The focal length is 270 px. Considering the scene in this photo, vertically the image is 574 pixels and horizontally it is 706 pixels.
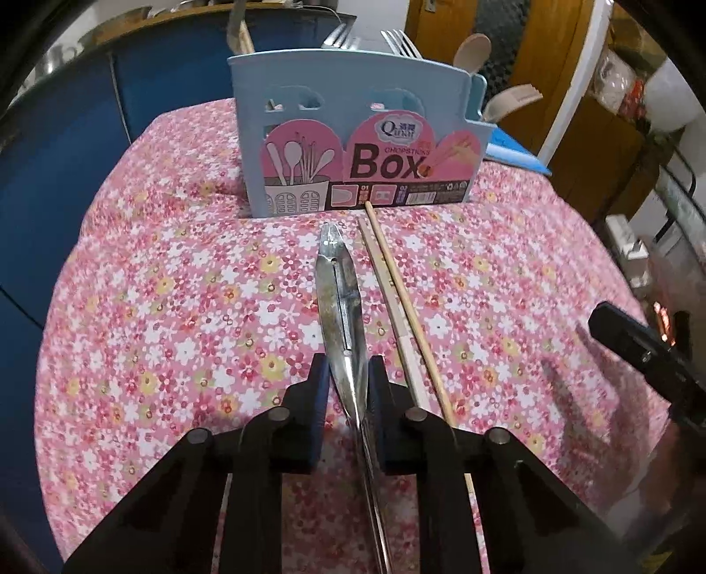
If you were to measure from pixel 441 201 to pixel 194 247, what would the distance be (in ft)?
0.630

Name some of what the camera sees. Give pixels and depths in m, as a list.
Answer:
- utensil box [358, 146]: 0.149 m
- floral worktop [177, 309]: 0.131 m

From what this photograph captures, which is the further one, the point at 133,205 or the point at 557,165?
the point at 557,165

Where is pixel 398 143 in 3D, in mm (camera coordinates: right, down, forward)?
(30, -96, 152)

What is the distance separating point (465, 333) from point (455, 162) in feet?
0.418

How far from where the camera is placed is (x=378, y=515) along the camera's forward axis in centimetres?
8.8

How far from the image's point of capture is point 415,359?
0.127 metres

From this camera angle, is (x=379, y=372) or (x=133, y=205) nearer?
(x=379, y=372)

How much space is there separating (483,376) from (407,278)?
0.235ft

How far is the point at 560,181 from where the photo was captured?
93.5 centimetres

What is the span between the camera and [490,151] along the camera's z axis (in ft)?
0.888

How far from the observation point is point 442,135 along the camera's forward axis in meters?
0.154

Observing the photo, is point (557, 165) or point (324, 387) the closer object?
point (324, 387)

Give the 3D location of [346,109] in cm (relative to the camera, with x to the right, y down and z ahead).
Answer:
(-0.3, -10.6, 12.9)

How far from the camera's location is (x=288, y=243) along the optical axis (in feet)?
0.535

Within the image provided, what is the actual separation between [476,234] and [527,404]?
129 mm

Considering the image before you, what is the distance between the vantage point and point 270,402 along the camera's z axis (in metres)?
0.113

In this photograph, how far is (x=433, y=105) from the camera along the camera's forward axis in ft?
0.440
